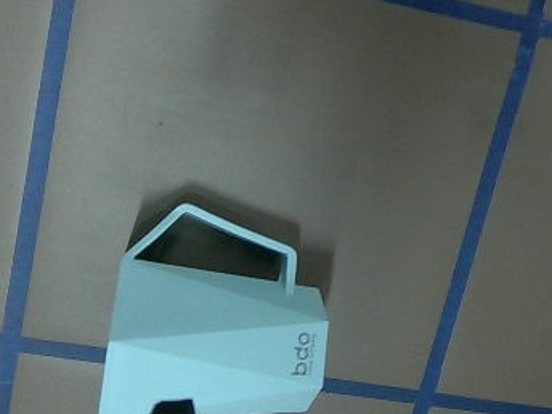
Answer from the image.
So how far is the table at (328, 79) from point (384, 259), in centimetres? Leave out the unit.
11.1
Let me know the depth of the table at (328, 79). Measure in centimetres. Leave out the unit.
39.5
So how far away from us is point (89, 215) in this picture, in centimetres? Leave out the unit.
41.2
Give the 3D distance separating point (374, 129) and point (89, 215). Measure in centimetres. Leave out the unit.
16.0
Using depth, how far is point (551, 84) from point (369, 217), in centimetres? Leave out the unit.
12.8
